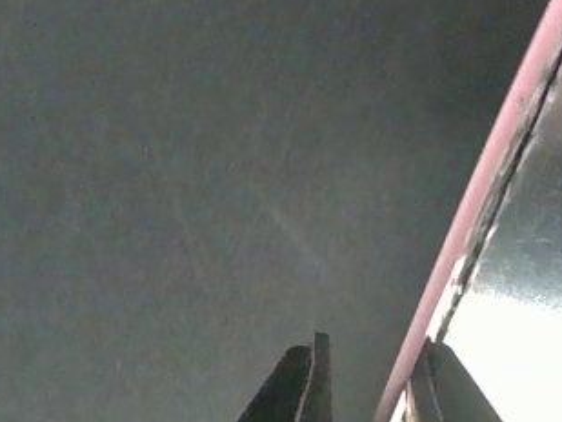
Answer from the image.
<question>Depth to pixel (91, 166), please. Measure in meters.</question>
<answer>0.158</answer>
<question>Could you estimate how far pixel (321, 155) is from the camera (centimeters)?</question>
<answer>13.4</answer>
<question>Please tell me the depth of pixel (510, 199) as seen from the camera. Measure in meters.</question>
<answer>0.119</answer>
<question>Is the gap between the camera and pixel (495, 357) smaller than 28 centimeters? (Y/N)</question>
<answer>Y.</answer>
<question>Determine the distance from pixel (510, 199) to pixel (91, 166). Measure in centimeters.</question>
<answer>8.9</answer>
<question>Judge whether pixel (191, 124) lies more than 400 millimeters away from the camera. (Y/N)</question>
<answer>N.</answer>
